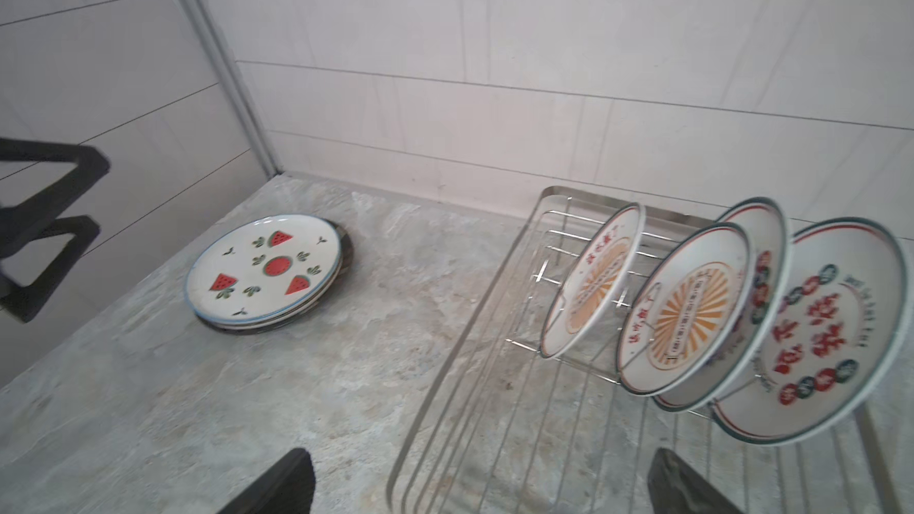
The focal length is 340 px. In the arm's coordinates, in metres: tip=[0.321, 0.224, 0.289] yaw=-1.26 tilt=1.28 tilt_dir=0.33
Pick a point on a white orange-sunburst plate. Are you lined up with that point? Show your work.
White orange-sunburst plate: at (690, 308)
Spot straight below the gripper: below the image
Gap right in the image ≈ 0.208 m
Gap up in the image ≈ 0.186 m
Image right, in the arm's axes = (cos(yaw), sin(yaw)) = (cos(-1.26), sin(-1.26)) = (0.306, -0.952)
Image up, in the arm's axes = (-sin(yaw), cos(yaw)) = (0.952, 0.306)
Move = gap right × image right + gap up × image up = 0.208 × (0.306, -0.952) + 0.186 × (0.952, 0.306) = (0.241, -0.141) m
Target = tip + move = (0.321, 0.224) + (0.241, -0.141) = (0.562, 0.083) m
Length of the move = √(0.241² + (-0.141)²) = 0.279 m
Lined up (within 0.02 m)? 0.279 ≥ 0.02, so no
